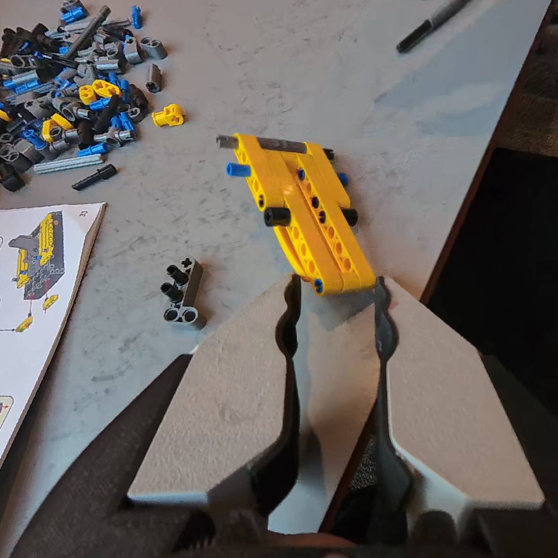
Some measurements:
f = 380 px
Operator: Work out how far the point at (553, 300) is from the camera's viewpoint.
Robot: 21.5 centimetres.
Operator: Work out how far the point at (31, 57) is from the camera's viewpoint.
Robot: 28.1 centimetres.
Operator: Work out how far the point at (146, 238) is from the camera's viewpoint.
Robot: 19.9 centimetres.
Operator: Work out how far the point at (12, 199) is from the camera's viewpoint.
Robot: 23.9 centimetres.
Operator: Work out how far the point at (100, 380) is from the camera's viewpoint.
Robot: 16.9 centimetres.
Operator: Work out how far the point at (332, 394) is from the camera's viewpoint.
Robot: 13.6 centimetres.
